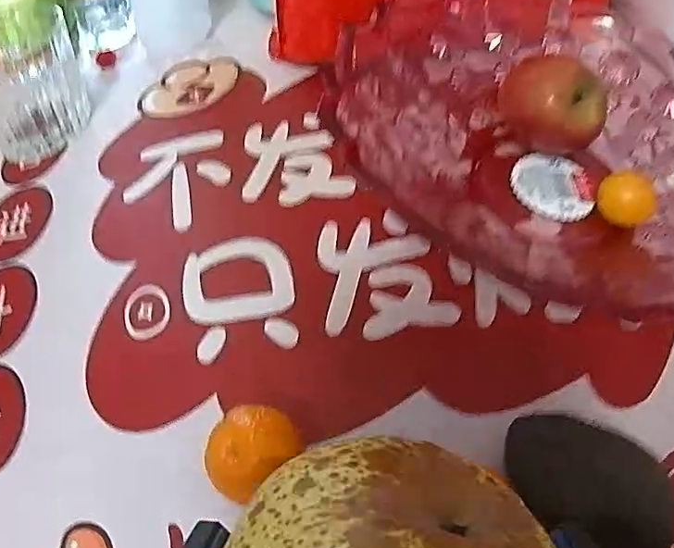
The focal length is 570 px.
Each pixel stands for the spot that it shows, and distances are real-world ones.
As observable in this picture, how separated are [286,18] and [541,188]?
0.681 feet

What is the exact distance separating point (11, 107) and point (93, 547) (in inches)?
11.42

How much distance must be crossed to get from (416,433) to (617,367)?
11.1cm

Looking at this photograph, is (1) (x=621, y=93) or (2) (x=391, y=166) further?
(1) (x=621, y=93)

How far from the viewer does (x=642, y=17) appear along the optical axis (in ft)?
1.393

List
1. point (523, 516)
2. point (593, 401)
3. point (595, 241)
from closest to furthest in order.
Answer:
1. point (523, 516)
2. point (593, 401)
3. point (595, 241)

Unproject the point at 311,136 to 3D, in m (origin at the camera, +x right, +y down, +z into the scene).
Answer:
(-0.017, -0.088, 0.358)

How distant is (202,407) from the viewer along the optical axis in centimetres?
25.2

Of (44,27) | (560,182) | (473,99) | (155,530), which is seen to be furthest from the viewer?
(44,27)

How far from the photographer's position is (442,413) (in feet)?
0.814

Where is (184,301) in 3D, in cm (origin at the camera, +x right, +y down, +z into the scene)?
(-7.8, 1.2, 28.6)

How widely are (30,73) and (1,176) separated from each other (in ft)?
0.251

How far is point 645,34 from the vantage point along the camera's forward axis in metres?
0.335

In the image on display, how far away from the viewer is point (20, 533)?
0.217 metres

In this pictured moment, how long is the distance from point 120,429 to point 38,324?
86 millimetres

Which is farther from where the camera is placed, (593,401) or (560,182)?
(560,182)

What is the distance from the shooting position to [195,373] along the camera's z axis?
10.34 inches

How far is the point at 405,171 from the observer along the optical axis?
0.990ft

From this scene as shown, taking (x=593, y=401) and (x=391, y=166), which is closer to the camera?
(x=593, y=401)

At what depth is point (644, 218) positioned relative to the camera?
0.966ft

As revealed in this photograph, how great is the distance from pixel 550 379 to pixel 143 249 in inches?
8.91

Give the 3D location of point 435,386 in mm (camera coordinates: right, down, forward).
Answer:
(45, 51, 256)

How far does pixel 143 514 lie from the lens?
22.3 cm
